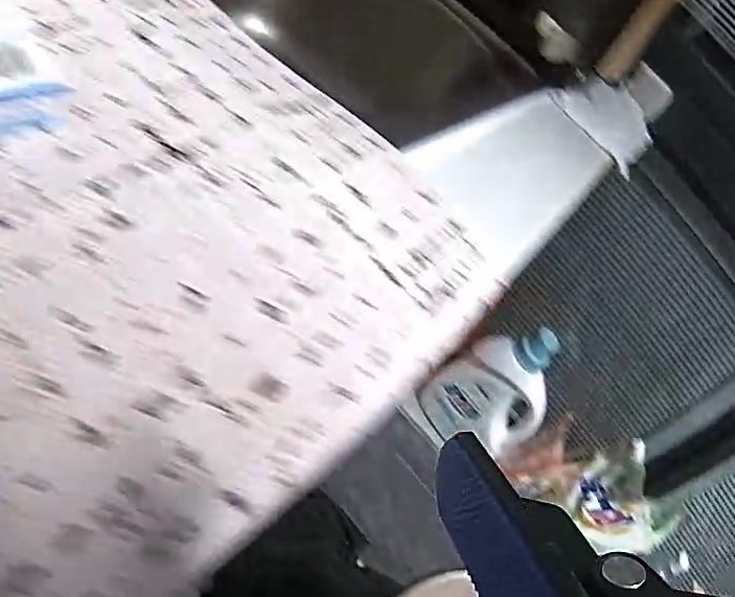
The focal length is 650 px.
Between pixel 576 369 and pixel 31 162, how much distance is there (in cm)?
88.7

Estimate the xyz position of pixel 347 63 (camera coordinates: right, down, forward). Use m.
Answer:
(-0.013, -0.240, 0.633)

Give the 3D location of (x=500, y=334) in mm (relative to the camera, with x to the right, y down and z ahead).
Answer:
(211, 56, 1005)

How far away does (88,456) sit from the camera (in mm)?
169

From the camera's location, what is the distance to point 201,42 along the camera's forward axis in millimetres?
312

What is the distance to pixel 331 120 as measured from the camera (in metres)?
0.330

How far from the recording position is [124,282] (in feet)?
0.688

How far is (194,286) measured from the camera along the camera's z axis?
0.226m

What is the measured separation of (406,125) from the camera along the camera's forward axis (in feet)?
1.215

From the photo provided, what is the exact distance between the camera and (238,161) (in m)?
0.277

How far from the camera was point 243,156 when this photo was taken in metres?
0.279

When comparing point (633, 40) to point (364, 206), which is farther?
point (633, 40)

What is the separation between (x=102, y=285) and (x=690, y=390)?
0.892m

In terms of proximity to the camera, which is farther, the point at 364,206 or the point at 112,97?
the point at 364,206

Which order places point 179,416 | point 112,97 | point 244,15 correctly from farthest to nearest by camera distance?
point 244,15 > point 112,97 > point 179,416

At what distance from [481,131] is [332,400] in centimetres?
26.9

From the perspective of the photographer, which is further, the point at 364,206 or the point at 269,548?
the point at 269,548

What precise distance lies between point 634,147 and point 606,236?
0.778ft

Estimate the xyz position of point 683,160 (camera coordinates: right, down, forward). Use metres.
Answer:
(0.414, -0.165, 0.744)

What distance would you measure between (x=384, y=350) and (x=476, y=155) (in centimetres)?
19.5

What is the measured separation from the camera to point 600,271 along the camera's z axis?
88.6cm

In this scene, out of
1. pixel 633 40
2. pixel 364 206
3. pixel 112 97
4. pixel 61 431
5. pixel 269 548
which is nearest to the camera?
pixel 61 431

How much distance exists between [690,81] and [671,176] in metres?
0.129
